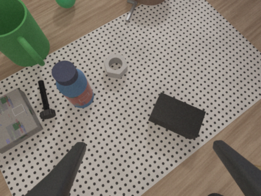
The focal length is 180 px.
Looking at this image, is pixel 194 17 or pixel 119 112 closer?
pixel 119 112

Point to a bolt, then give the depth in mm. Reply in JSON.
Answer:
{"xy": [47, 111], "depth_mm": 289}

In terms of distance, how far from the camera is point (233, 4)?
40.0 cm

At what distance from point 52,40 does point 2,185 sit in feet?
0.874

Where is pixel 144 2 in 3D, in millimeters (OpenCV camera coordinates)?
(29, -205, 386)

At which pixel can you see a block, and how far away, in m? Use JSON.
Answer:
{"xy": [177, 116], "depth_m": 0.281}

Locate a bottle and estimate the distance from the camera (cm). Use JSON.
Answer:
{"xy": [72, 84], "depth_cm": 23.7}

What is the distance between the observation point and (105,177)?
282 mm

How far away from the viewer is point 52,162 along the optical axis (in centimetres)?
28.7

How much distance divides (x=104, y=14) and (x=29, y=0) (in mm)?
167

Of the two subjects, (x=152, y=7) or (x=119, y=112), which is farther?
(x=152, y=7)

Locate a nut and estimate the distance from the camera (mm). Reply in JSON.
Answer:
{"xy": [113, 60], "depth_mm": 336}

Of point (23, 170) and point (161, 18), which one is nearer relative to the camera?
point (23, 170)

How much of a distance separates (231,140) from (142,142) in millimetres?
150

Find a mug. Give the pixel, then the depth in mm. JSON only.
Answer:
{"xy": [21, 34], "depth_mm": 272}

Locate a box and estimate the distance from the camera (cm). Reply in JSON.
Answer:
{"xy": [16, 119], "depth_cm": 28.4}

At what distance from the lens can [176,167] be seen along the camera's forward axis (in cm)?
29.0

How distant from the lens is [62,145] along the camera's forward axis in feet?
0.968

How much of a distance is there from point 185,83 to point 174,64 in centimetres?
4.4

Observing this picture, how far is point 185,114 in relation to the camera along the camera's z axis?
28.2cm

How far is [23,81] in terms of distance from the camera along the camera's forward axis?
1.079 feet

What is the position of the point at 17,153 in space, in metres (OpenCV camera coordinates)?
(-0.182, 0.090, 0.289)

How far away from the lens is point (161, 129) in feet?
1.009
